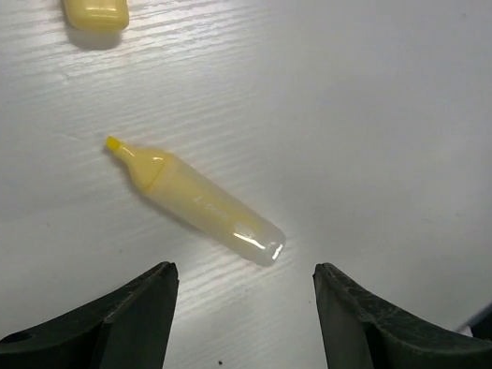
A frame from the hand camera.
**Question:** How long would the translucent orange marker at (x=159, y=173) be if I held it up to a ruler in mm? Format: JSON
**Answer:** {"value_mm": 108}

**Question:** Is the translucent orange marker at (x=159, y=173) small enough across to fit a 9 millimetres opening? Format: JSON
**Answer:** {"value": false}

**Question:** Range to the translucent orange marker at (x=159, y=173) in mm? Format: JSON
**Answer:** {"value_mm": 165}

